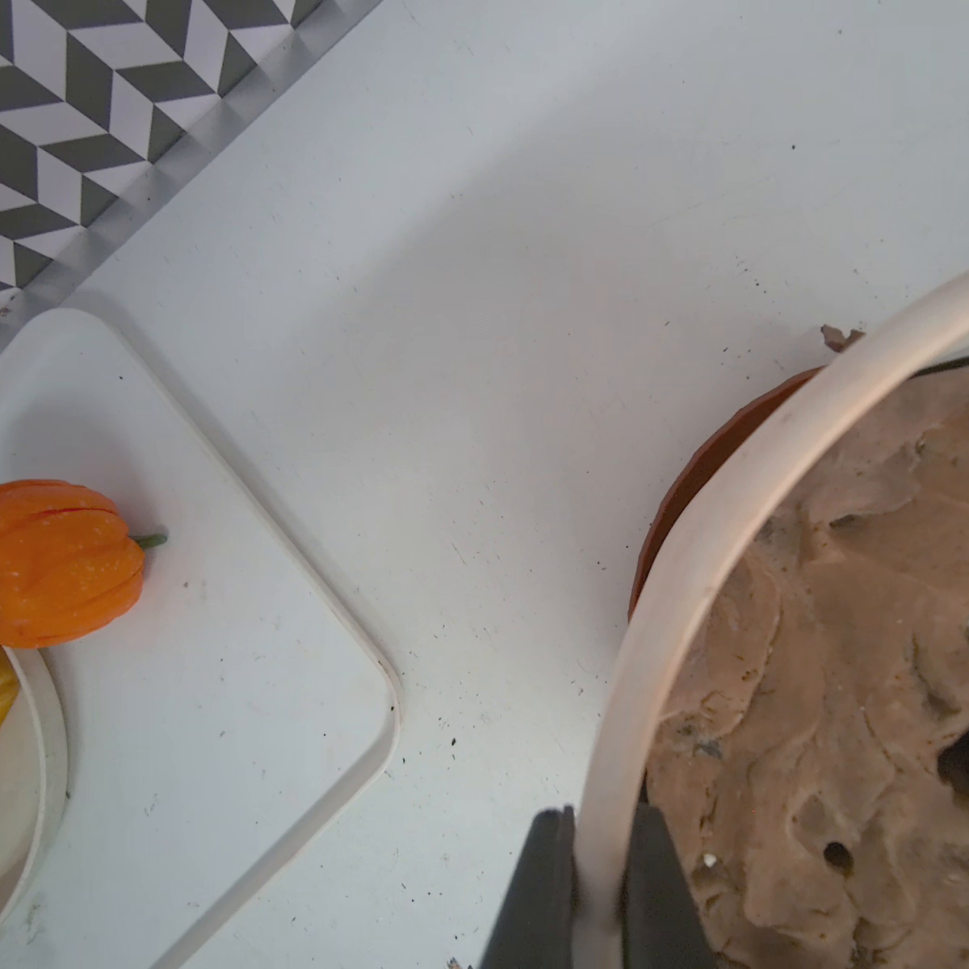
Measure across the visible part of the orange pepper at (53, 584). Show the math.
True span ~ 6.4 cm
Edges: (28, 481), (68, 640)
Span in the image = sqrt((68 - 28)**2 + (640 - 481)**2) = 164 px
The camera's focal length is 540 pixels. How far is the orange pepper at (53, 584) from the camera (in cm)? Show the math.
Distance = focal length * true span / span in the image = 540 * 6.4 / 164 = 21.1 cm
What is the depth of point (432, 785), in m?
0.232
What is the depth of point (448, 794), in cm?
23.1
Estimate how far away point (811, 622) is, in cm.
11.1
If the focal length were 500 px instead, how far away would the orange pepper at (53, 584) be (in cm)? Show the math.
Distance = focal length * true span / span in the image = 500 * 6.4 / 164 = 19.5 cm
